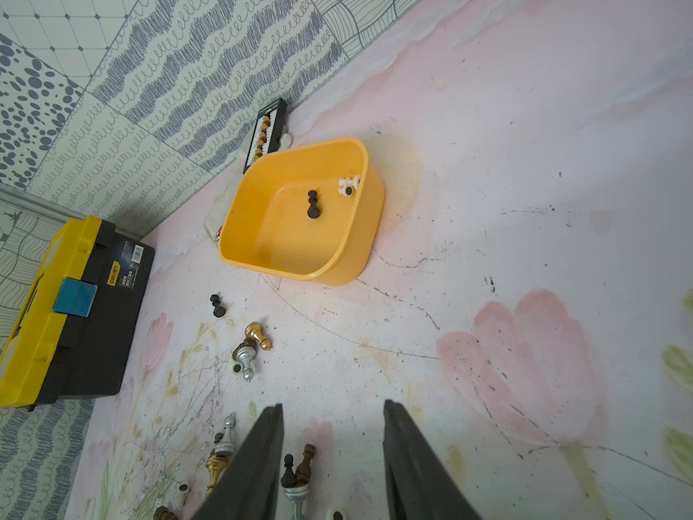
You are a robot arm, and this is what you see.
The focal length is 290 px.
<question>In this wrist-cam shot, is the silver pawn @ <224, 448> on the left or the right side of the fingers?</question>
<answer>Left.</answer>
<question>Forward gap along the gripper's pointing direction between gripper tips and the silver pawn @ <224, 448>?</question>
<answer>0.152 meters in the pointing direction.</answer>
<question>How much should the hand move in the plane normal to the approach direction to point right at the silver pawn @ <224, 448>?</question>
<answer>It's 0.126 meters left and 0.264 meters down in the gripper's frame.</answer>
